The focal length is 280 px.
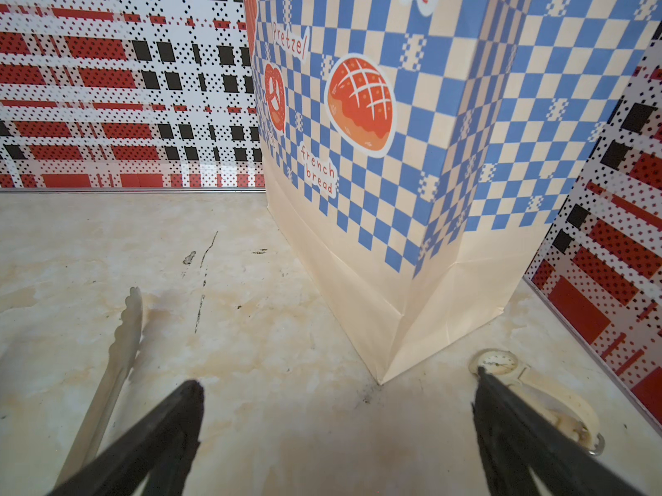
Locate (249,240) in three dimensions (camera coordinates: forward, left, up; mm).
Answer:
(345, 99, 9)

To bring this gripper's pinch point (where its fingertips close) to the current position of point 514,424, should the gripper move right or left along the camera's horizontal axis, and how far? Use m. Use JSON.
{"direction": "right", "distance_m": 0.044}

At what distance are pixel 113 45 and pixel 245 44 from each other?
17.1cm

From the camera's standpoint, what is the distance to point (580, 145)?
0.174 meters

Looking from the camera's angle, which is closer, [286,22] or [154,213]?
[286,22]

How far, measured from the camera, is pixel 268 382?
212mm

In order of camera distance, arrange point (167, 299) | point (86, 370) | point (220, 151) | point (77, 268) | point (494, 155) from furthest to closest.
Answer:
point (220, 151) > point (77, 268) > point (167, 299) > point (86, 370) > point (494, 155)

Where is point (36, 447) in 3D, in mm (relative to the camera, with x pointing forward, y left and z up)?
(177, 180, -114)

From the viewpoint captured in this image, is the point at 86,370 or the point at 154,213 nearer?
the point at 86,370

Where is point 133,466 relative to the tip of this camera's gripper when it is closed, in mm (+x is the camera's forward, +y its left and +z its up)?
(-23, 51, -3)

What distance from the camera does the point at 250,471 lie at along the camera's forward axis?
17.1 cm

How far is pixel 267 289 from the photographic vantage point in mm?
283

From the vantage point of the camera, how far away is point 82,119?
42.1 centimetres

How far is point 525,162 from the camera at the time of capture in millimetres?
174

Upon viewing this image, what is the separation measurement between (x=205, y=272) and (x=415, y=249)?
23.7 cm

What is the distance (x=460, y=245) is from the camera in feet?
0.655

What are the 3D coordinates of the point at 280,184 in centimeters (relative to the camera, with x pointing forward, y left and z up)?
(28.9, 5.1, 6.1)

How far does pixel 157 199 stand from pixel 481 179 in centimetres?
41.9

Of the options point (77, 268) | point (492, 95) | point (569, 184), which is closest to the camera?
point (492, 95)

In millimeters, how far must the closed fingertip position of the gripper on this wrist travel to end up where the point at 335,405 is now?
120

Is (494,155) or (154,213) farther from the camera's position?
(154,213)

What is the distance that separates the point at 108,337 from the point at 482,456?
0.903 ft

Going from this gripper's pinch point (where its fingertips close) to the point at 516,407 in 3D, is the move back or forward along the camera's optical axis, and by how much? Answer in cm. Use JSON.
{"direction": "back", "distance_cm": 2.4}

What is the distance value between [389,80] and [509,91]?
0.078 metres

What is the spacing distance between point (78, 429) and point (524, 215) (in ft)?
1.079

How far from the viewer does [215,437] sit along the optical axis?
0.184 metres

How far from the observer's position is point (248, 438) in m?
0.184
